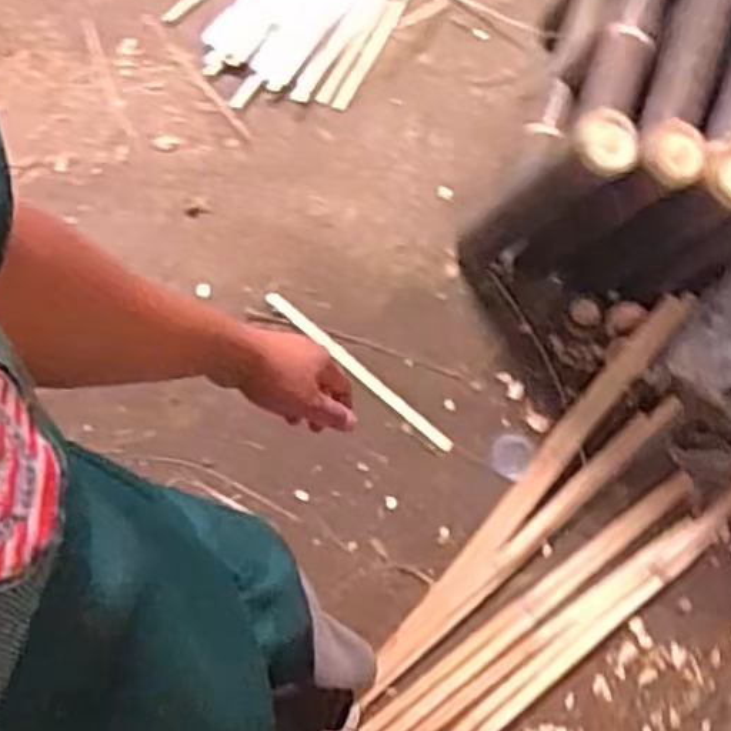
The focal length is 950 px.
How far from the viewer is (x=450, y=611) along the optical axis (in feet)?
4.786

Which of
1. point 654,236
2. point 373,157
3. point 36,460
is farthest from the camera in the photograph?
point 373,157

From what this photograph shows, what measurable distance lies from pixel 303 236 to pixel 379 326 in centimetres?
20.1

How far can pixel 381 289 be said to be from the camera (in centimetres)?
161.2

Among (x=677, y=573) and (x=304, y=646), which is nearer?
(x=304, y=646)

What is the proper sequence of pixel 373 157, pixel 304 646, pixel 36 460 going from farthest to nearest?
pixel 373 157 > pixel 304 646 > pixel 36 460

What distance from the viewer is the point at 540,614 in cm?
145.2

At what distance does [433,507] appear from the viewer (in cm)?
150.5

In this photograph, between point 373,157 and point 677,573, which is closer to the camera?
point 677,573

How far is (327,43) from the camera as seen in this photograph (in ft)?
5.520

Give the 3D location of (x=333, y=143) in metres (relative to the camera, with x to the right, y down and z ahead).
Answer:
(-0.047, -0.377, 1.651)

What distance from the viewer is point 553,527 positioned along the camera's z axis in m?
1.484

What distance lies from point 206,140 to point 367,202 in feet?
0.980

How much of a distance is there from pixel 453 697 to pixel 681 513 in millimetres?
465

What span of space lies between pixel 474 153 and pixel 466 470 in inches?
21.67

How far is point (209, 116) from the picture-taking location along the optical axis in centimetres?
168.2

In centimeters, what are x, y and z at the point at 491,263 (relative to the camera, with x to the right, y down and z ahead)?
(21.3, -16.6, 154.9)

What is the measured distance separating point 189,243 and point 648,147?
2.774 feet

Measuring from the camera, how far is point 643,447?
149.2 centimetres

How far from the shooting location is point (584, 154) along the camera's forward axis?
45.28 inches

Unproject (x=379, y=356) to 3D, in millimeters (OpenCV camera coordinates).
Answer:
(29, -13, 1585)

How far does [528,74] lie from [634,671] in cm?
104.1
